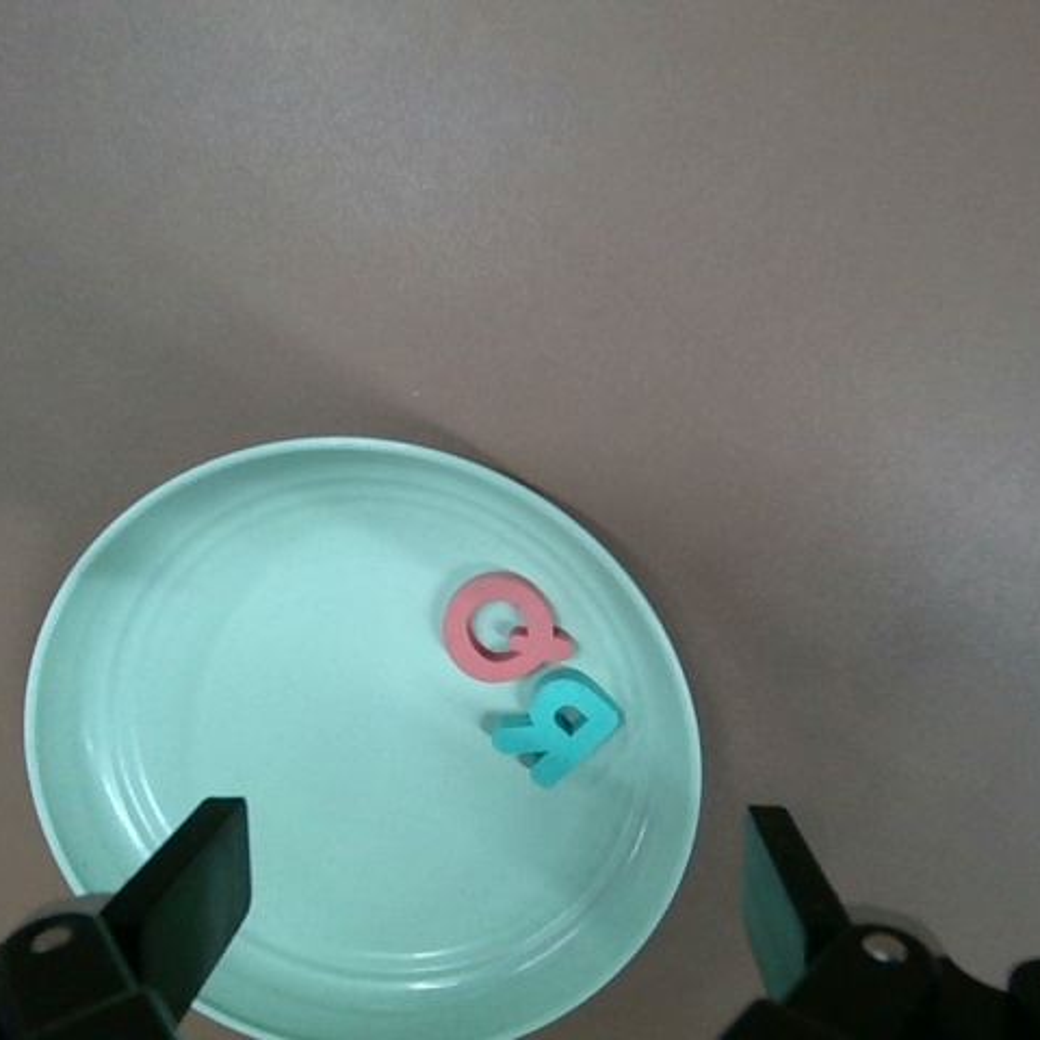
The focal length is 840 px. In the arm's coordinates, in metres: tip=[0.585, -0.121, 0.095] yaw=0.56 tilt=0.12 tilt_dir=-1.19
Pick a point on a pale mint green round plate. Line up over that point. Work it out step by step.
Pale mint green round plate: at (243, 653)
Going straight down, the gripper lands at: (522, 678)
Offset right in the image ~ -0.086 m
Offset up in the image ~ 0.006 m
Image right, in the arm's axes = (cos(yaw), sin(yaw)) = (cos(0.56), sin(0.56)) = (0.847, 0.531)
Image up, in the arm's axes = (-sin(yaw), cos(yaw)) = (-0.531, 0.847)
Move = offset right * image right + offset up * image up = -0.086 * (0.847, 0.531) + 0.006 * (-0.531, 0.847) = (-0.076, -0.041) m
New position = tip + move = (0.585, -0.121) + (-0.076, -0.041) = (0.509, -0.162) m
Distance to move = sqrt((-0.076)**2 + (-0.041)**2) = 0.086 m
Already lined up (within 0.02 m)? 0.086 >= 0.02, so no
